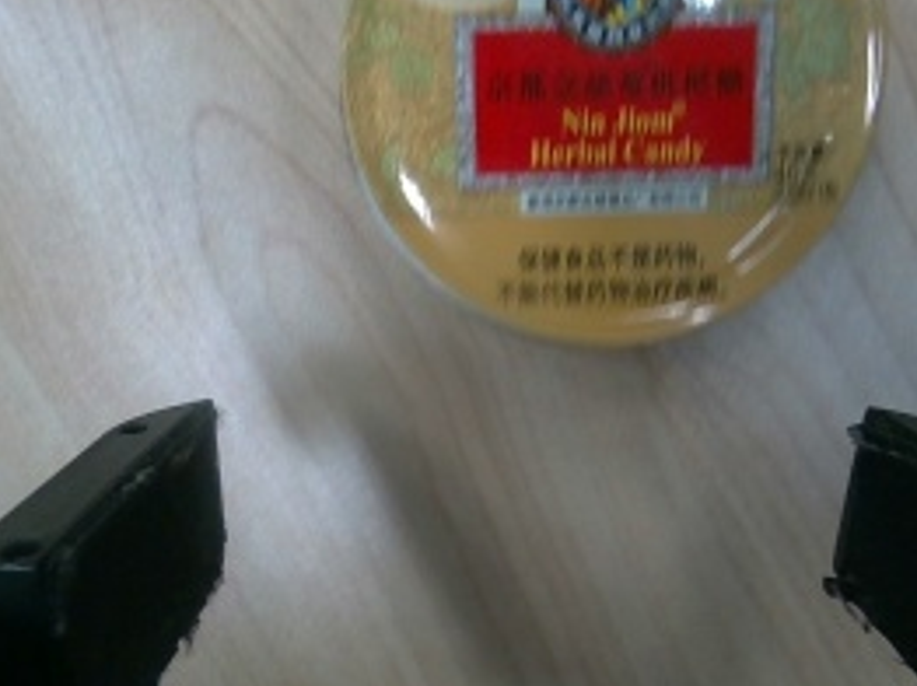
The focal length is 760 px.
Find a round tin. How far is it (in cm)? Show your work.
Location: (610, 138)
Endpoints: (362, 168), (859, 168)
Size in pixels = 859 - 362 = 497 px
Actual size ≈ 6.6 cm
Distance from the camera = focal length · actual size / size in pixels = 760 · 6.6 / 497 = 10.1 cm
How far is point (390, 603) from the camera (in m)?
0.136
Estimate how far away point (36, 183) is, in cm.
12.1
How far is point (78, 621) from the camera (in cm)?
6.4
